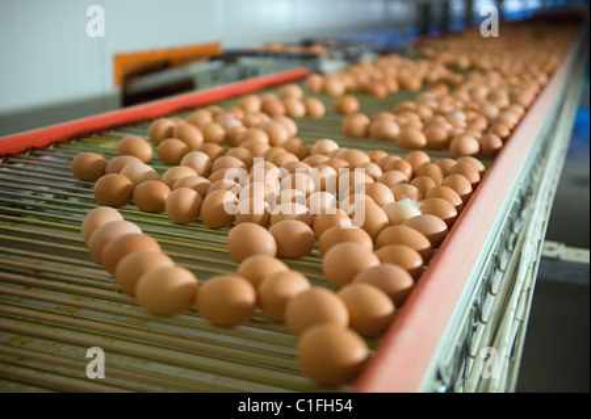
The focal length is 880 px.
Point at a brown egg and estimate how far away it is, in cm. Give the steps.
Pixel: (331, 353)
Endpoints: (297, 350), (367, 357)
Size in the image = sqrt((367 - 297)^2 + (357 - 350)^2) = 70 px
Real size: about 5.2 cm
Depth = focal length * real size / size in the image = 880 * 5.2 / 70 = 65.4 cm
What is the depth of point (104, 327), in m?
0.754
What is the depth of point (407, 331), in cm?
63.5
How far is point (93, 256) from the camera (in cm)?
84.7
